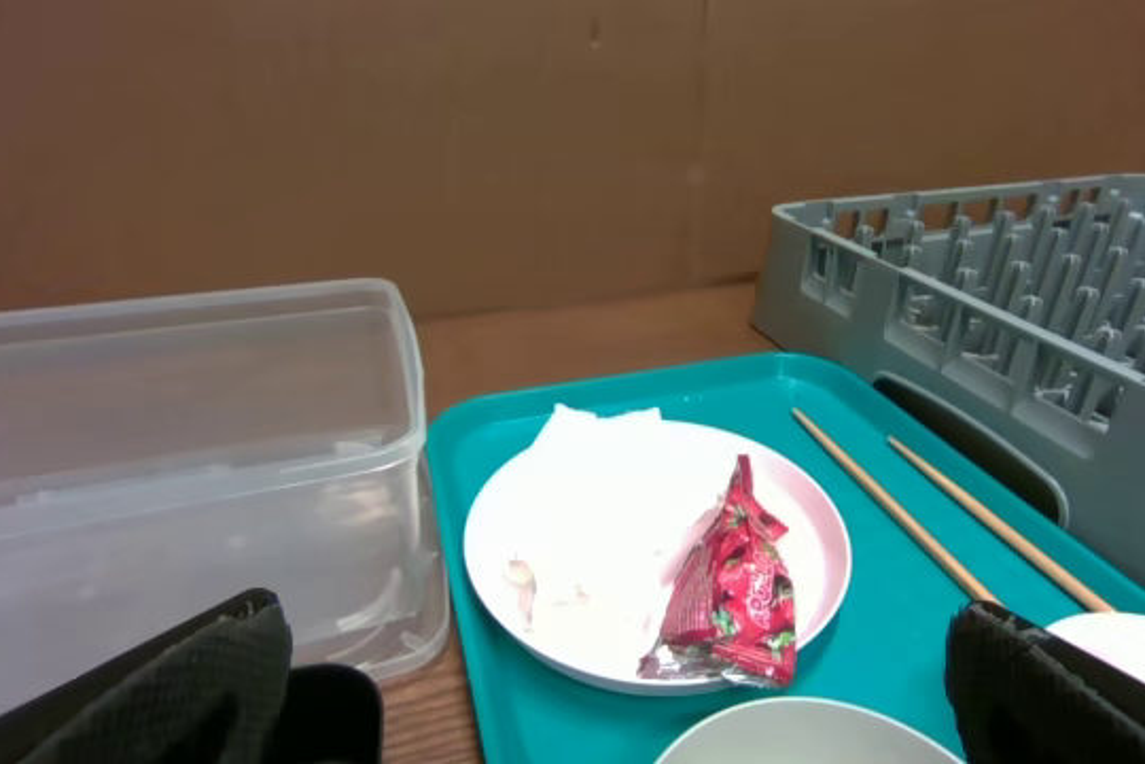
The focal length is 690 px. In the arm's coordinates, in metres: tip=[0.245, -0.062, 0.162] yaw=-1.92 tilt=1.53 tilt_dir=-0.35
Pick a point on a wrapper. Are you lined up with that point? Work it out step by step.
Wrapper: at (730, 584)
Where the gripper would land if it went straight down: below the image
Gap right in the image ≈ 0.047 m
Gap up in the image ≈ 0.136 m
Image right, in the arm's axes = (cos(yaw), sin(yaw)) = (cos(-1.92), sin(-1.92)) = (-0.342, -0.940)
Image up, in the arm's axes = (-sin(yaw), cos(yaw)) = (0.940, -0.342)
Move = gap right × image right + gap up × image up = 0.047 × (-0.342, -0.940) + 0.136 × (0.940, -0.342) = (0.112, -0.091) m
Target = tip + move = (0.245, -0.062) + (0.112, -0.091) = (0.357, -0.153) m
Distance to move = √(0.112² + (-0.091)²) = 0.144 m
Lined up (within 0.02 m)? 0.144 ≥ 0.02, so no
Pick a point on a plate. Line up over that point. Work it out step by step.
Plate: at (575, 574)
Where the gripper would land if it went straight down: below the image
Gap right in the image ≈ -0.018 m
Gap up in the image ≈ 0.180 m
Image right, in the arm's axes = (cos(yaw), sin(yaw)) = (cos(-1.92), sin(-1.92)) = (-0.342, -0.940)
Image up, in the arm's axes = (-sin(yaw), cos(yaw)) = (0.940, -0.342)
Move = gap right × image right + gap up × image up = -0.018 × (-0.342, -0.940) + 0.180 × (0.940, -0.342) = (0.175, -0.045) m
Target = tip + move = (0.245, -0.062) + (0.175, -0.045) = (0.420, -0.107) m
Distance to move = √(0.175² + (-0.045)²) = 0.181 m
Lined up already (within 0.02 m)? 0.181 ≥ 0.02, so no
